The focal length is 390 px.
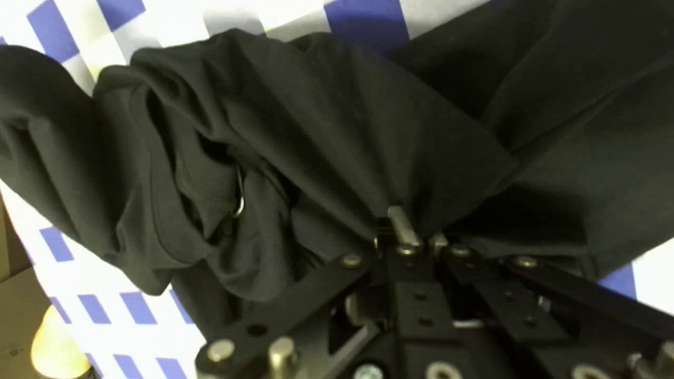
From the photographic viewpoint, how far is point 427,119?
177 millimetres

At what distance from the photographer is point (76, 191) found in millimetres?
233

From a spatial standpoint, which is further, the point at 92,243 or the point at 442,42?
the point at 92,243

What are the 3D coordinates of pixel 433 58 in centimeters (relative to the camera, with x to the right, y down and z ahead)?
(4.6, -6.3, 18.4)

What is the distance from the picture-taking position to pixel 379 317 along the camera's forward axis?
125 millimetres

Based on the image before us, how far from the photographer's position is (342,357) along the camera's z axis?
4.45 inches

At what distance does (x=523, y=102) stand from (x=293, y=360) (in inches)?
5.88

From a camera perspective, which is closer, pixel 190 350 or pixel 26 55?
pixel 26 55

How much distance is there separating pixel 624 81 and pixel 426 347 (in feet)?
0.492

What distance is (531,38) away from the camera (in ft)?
0.556

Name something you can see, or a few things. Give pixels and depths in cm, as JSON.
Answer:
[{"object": "black shirt", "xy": [326, 131], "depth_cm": 19.8}]

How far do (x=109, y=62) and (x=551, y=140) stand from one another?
11.55 inches

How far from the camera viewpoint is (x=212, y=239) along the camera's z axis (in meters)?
0.233

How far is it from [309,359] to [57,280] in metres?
0.474

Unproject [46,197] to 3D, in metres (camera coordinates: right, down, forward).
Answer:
(-0.180, 0.005, 0.240)

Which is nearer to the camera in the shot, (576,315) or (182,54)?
(576,315)

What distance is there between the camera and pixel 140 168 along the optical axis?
0.246 meters

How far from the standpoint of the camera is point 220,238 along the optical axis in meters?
0.236
